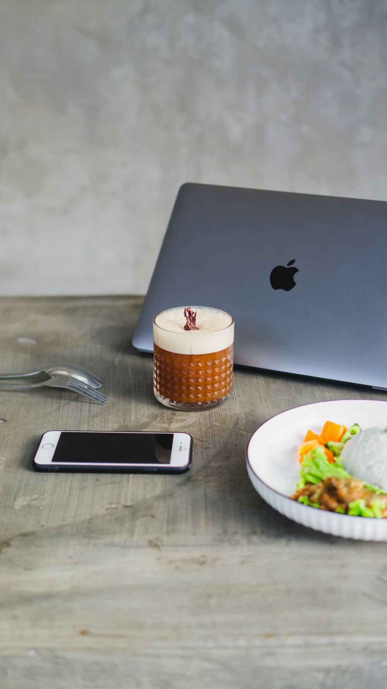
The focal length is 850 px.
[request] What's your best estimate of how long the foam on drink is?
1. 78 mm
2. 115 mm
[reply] 1
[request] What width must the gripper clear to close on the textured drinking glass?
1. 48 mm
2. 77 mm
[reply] 2
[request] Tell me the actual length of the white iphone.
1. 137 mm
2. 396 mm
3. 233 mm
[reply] 1
